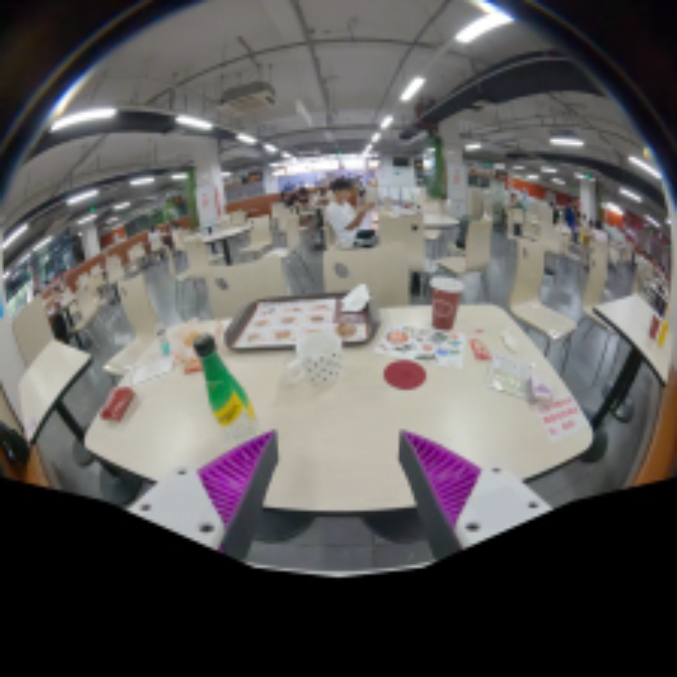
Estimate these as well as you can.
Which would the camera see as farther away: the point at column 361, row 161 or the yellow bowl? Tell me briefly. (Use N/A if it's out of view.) N/A
What's the z-distance of the red cup from the camera? No need to be exact. Tell me briefly. (Use N/A if it's out of view.) It's 64 centimeters away.
Do you see a dark red disc anywhere? yes
